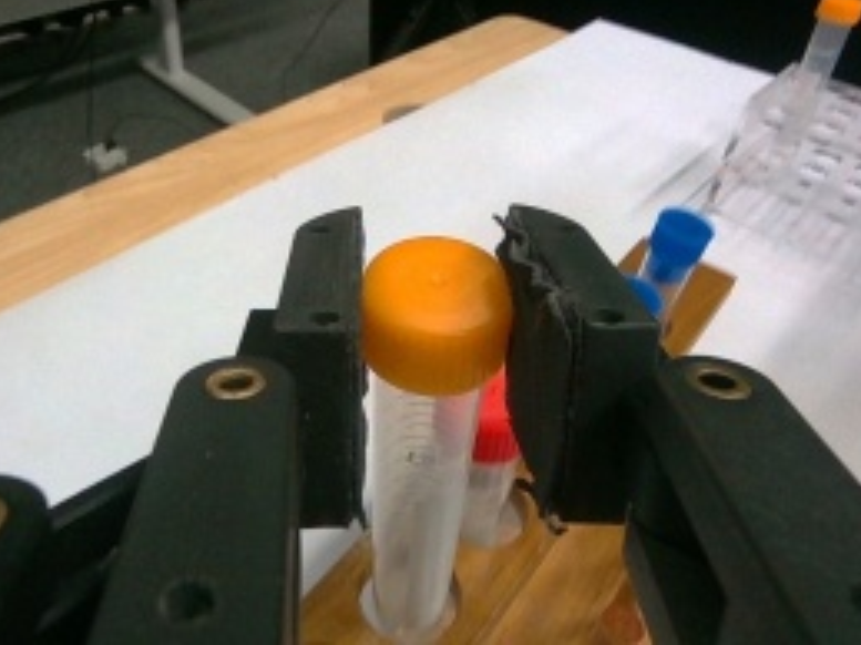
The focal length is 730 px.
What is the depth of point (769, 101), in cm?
39.7
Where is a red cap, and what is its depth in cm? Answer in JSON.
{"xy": [496, 447], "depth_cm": 13.5}
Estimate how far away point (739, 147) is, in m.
0.40
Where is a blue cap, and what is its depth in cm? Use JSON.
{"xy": [679, 237], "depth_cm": 20.9}
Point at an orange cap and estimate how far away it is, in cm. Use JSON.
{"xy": [437, 304], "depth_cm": 8.6}
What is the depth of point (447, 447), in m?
0.10
